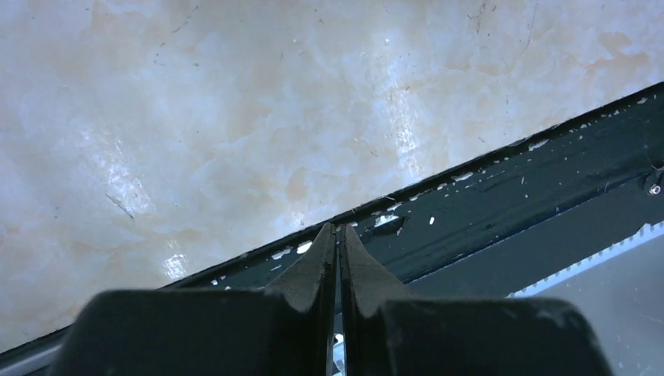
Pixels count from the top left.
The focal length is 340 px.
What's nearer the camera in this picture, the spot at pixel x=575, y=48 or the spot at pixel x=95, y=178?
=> the spot at pixel x=95, y=178
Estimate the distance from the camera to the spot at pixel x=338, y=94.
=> 21.1 cm
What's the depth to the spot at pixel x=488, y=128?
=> 24.0 cm
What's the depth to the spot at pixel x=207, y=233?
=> 21.7 cm
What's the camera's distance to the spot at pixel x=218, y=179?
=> 21.0 cm
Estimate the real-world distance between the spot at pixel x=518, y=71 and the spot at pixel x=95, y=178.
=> 28.0 cm
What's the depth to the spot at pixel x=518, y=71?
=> 23.4 cm
